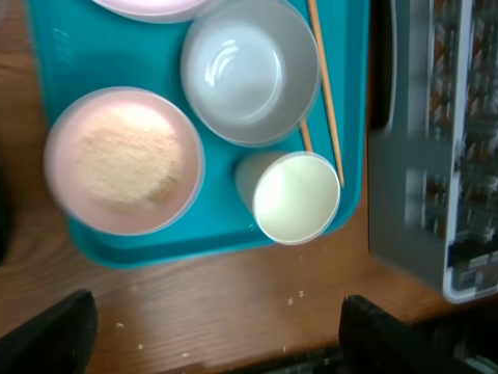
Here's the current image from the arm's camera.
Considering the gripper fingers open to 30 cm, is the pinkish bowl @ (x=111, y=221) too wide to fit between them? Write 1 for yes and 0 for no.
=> 0
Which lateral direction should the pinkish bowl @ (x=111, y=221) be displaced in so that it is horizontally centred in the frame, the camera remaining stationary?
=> right
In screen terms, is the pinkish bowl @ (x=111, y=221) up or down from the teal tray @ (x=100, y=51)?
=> down
